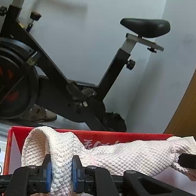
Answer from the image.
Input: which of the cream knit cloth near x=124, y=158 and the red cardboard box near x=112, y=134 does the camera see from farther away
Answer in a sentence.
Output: The red cardboard box is further.
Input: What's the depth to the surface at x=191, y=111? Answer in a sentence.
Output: It's roughly 66.4 cm from the lens.
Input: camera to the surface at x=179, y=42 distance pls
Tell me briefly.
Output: 85.4 cm, roughly.
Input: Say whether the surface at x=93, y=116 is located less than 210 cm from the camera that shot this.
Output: Yes.
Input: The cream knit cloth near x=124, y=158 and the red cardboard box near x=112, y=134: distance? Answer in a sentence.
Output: It's about 11.1 cm.
